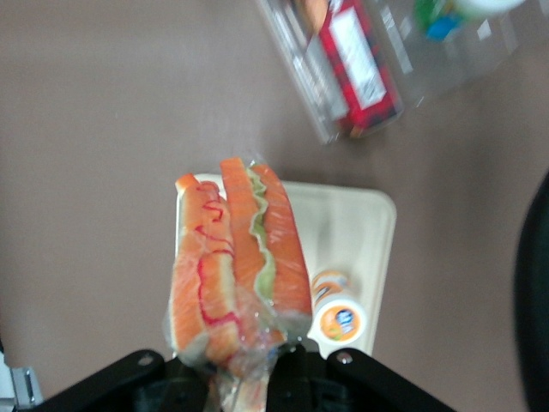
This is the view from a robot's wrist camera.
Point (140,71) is 0.0 centimeters above the table.
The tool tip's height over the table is 26.1 centimeters.
